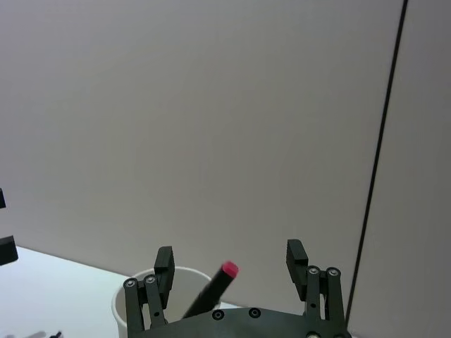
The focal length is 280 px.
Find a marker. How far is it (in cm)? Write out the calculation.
Location: (208, 297)
Edge pixels: (204, 287), (219, 299)
Apparent size = √((219 - 204)² + (299 - 287)²) = 19 px
True size ≈ 1.5 cm
Distance from the camera = focal length · true size / apparent size = 280 · 1.5 / 19 = 22.1 cm
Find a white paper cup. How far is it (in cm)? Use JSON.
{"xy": [190, 281], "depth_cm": 26.6}
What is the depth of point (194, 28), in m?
0.319
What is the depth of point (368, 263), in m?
0.316
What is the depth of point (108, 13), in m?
0.350
